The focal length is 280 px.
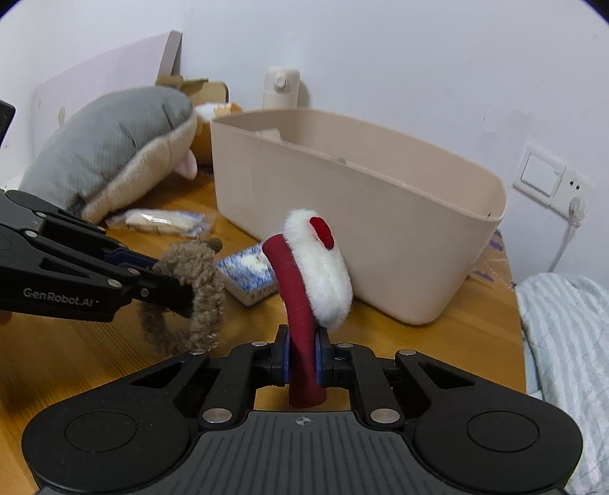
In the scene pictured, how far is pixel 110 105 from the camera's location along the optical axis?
298 millimetres

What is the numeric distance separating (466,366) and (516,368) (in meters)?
0.066

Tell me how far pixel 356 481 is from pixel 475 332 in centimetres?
25.7

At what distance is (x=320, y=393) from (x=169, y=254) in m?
0.119

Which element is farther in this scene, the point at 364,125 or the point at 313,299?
the point at 364,125

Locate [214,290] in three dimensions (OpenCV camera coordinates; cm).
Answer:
(-5.2, 1.3, 15.8)

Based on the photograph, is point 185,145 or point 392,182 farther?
point 185,145

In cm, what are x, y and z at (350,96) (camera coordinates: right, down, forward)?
(8.4, -31.2, 44.5)

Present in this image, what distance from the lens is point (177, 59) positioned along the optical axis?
531 millimetres

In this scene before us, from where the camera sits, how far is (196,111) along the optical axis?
1.307 ft

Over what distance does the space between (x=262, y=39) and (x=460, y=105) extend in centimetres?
40.4

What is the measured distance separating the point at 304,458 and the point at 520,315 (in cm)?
36.4

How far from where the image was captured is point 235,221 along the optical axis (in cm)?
30.6

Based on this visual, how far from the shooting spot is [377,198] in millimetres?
178

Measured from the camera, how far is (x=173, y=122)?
0.318 meters

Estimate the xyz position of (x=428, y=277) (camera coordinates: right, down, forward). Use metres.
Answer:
(0.089, 0.006, 0.189)

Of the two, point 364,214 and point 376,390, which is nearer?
point 376,390

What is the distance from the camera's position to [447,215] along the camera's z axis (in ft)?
0.510

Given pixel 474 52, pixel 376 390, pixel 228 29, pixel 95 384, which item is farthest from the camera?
pixel 228 29

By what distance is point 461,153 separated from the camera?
40.9 centimetres

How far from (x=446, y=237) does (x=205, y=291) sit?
0.151 m

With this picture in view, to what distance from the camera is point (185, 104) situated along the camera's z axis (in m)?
0.330

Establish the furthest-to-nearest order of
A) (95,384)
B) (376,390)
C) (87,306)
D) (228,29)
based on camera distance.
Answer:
(228,29) > (95,384) > (87,306) > (376,390)
